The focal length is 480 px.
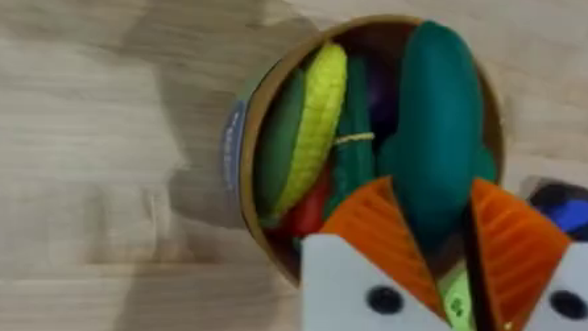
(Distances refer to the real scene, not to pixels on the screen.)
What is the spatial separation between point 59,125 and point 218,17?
89 mm

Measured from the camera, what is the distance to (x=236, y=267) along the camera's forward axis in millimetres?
252

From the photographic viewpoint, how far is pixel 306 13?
0.257 meters

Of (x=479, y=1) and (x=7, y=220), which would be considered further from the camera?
(x=479, y=1)

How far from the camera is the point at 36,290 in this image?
0.709ft

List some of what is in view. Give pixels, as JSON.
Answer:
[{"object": "bucket", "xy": [239, 150]}, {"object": "vegetable", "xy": [438, 110]}]

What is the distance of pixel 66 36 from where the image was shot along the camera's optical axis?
8.44 inches

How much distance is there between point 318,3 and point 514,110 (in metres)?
0.152

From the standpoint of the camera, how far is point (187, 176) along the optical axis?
0.240 meters

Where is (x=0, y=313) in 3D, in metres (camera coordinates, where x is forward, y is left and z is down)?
(0.211, 0.129, 0.065)

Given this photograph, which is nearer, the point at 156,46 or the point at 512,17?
the point at 156,46

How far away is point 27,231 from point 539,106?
311 millimetres

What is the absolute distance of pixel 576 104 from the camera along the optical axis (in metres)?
0.335

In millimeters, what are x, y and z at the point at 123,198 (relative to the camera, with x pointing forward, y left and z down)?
(227, 80, 16)

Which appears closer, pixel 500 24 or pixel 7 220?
pixel 7 220

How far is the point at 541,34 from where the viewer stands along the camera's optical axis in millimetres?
316

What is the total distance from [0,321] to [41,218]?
49mm

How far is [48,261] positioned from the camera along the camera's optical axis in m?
0.217
